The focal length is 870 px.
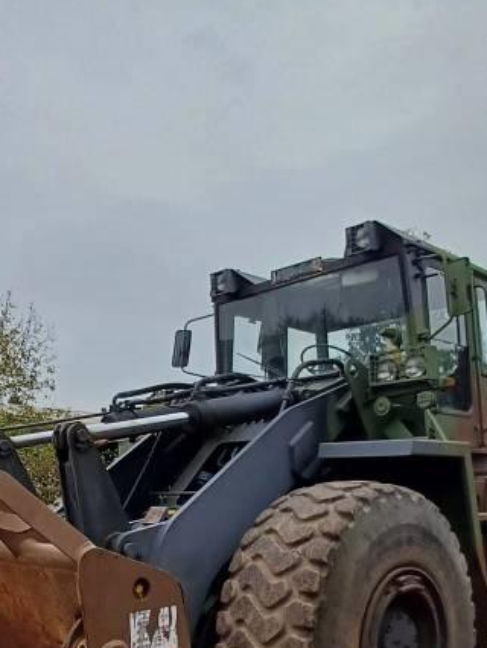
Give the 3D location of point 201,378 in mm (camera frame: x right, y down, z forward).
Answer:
(-236, 313, 4880)

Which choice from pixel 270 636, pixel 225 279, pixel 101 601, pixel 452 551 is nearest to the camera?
pixel 101 601

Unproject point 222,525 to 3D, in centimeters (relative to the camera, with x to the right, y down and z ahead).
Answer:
(-8, 79, 332)

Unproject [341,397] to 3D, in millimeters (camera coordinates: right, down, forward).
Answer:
(460, 366, 4206)

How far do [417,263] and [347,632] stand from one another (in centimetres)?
248

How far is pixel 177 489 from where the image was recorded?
4.24 m

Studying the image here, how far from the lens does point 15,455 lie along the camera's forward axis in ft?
12.5

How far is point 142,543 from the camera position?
3.05 meters

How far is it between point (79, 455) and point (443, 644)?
1.76 m

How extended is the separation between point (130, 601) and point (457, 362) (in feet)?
11.7

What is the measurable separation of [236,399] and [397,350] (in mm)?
806

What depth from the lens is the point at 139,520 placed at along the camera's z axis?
3.73 m

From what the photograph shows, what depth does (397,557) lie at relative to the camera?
3.43m

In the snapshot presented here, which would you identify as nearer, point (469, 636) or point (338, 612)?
point (338, 612)

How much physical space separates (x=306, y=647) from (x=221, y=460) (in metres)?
1.56

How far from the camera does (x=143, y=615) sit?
2.18 meters

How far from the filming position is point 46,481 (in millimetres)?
7589

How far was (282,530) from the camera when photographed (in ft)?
10.4

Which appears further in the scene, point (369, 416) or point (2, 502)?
point (369, 416)

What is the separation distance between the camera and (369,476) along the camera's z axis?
171 inches

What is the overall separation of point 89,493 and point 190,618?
633 mm

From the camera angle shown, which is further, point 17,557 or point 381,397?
point 381,397

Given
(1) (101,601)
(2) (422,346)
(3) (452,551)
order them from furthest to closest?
(2) (422,346) > (3) (452,551) > (1) (101,601)
